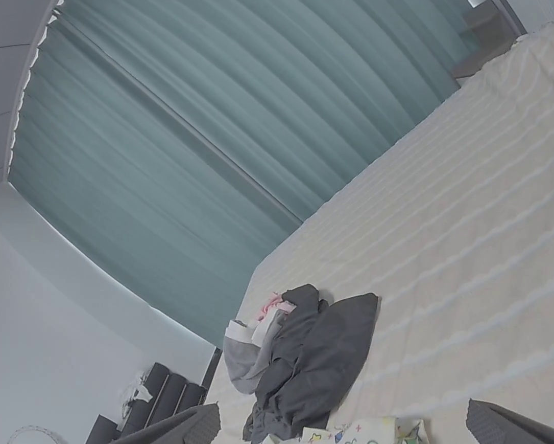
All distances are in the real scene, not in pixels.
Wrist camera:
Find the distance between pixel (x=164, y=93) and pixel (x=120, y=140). 0.49 metres
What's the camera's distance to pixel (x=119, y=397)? 1.83 metres
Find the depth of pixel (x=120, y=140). 1.82 metres
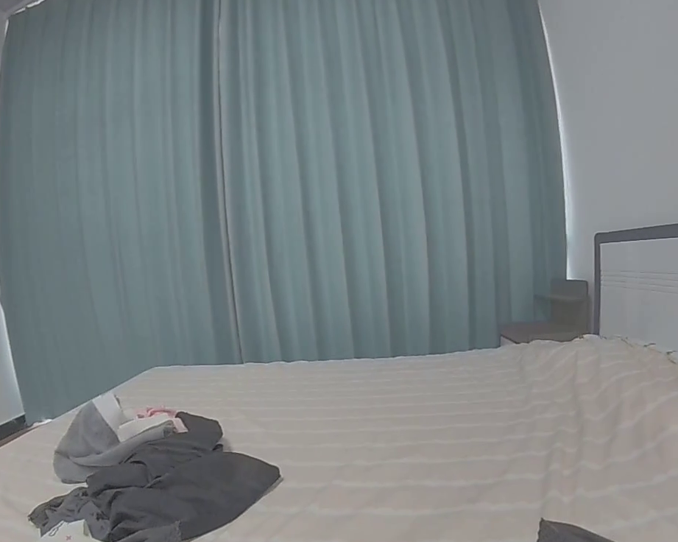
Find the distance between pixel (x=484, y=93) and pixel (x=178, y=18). 1.68 metres
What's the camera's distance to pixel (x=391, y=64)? 1.82 metres
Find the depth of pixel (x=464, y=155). 1.80 metres
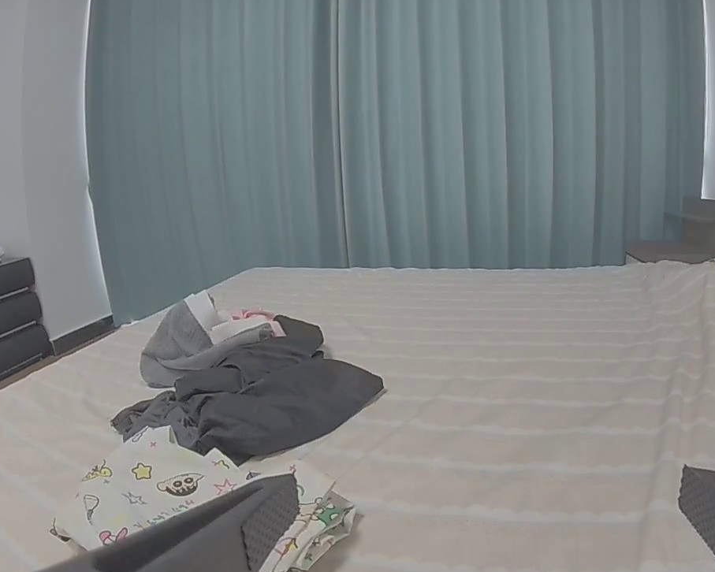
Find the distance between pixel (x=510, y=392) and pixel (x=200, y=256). 2.04 metres
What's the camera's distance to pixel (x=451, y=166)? 1.73 metres
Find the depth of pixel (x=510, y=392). 0.61 metres
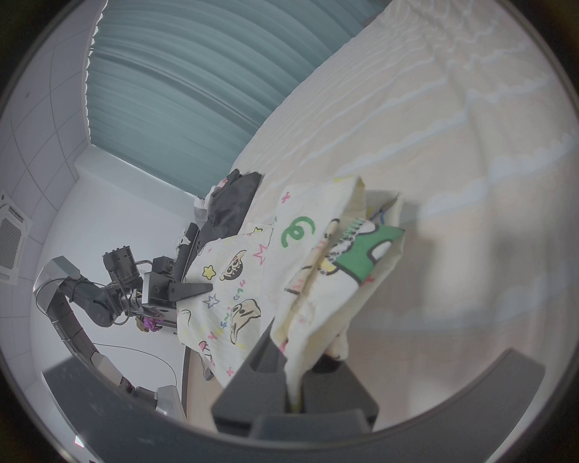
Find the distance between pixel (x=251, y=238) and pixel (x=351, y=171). 0.15 metres
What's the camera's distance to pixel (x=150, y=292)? 0.16 metres
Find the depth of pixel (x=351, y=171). 0.16 metres
